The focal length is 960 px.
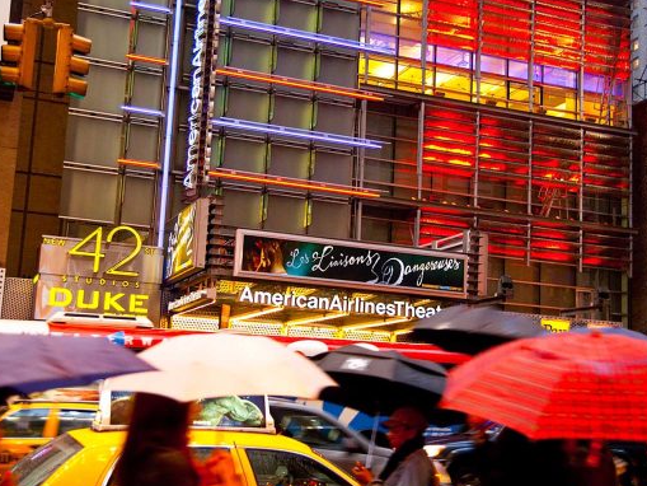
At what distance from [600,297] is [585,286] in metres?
6.84

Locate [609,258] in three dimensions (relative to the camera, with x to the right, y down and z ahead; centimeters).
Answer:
(955, 53, 3174)

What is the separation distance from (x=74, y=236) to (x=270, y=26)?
8.24m

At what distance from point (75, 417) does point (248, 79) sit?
17048 mm

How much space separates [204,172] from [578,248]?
1328cm

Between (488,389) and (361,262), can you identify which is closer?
(488,389)

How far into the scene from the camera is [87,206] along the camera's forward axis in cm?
2658

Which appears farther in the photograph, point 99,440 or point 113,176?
point 113,176

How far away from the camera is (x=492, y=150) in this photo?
30536 mm

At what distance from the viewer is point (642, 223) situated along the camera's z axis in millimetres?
32443

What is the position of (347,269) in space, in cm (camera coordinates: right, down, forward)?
(60, 64, 2355)

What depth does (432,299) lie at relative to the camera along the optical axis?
2477cm

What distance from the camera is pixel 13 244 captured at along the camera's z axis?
83.6ft

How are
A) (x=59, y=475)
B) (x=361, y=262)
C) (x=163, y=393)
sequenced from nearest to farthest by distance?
1. (x=163, y=393)
2. (x=59, y=475)
3. (x=361, y=262)

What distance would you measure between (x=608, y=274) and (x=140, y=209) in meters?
16.0

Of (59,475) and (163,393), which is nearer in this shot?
(163,393)

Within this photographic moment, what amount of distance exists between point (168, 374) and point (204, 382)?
21 centimetres

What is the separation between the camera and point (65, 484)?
664cm

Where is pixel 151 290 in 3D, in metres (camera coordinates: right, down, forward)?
(-4.60, 1.28, 25.73)

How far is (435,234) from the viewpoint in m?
29.7

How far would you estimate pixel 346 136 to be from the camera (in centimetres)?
2845

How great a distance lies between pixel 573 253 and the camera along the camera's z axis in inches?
1226

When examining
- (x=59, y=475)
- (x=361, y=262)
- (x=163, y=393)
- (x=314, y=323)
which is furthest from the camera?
(x=314, y=323)
